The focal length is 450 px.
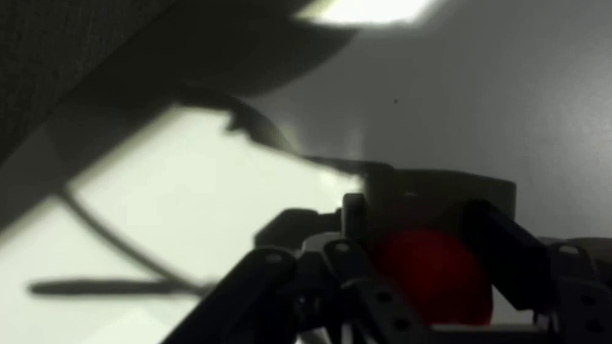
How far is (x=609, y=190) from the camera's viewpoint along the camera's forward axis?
0.157 meters

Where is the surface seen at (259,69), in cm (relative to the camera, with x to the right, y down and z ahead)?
(-1.6, -3.7, 16.1)

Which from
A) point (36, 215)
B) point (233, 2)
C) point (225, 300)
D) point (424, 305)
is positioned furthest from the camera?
point (36, 215)

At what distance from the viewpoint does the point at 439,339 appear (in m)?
0.086

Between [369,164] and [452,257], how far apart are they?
0.046 metres

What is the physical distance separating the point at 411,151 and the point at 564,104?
55 mm

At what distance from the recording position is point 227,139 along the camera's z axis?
0.170m

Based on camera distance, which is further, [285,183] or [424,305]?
[285,183]

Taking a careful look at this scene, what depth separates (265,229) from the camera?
0.584ft

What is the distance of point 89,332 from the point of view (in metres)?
0.202

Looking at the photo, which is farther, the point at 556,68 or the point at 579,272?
the point at 556,68

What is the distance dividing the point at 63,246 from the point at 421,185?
14.6 centimetres

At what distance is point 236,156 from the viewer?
171mm

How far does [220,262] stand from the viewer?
185mm

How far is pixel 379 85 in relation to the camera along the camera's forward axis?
157 mm

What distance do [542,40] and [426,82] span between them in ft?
0.133

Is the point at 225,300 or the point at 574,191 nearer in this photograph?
the point at 225,300

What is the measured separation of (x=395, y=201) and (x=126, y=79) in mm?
109

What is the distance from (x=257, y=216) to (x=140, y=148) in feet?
0.167

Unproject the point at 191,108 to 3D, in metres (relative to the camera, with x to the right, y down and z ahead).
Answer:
(-0.041, -0.024, 0.168)

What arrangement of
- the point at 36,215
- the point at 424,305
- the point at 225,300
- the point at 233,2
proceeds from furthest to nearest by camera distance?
the point at 36,215 → the point at 233,2 → the point at 424,305 → the point at 225,300

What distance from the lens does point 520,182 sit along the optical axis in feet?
0.527

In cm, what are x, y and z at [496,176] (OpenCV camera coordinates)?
(7.0, 0.2, 16.1)
